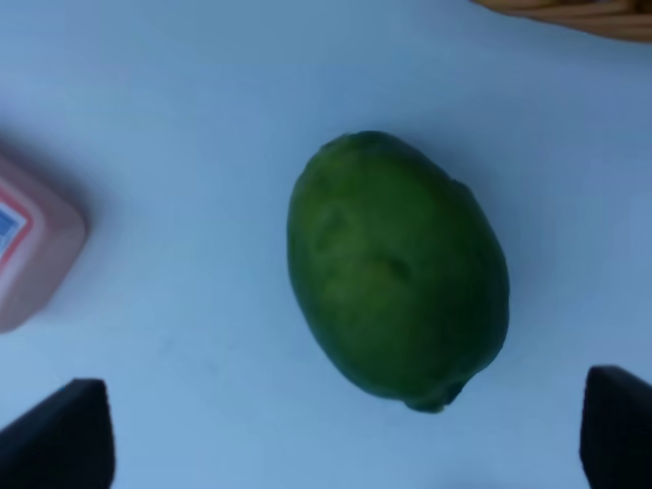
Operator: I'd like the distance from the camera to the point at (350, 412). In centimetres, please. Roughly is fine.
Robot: Roughly 24 cm from the viewpoint.
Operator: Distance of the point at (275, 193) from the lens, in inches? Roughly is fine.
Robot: Close to 9 in.
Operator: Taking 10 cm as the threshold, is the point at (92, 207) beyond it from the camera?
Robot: yes
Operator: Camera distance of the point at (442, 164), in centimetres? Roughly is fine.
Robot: Maybe 23 cm.
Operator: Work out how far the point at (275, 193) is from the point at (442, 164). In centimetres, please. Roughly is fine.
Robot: Approximately 6 cm.
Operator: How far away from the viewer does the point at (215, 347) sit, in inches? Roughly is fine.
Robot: 10 in from the camera.
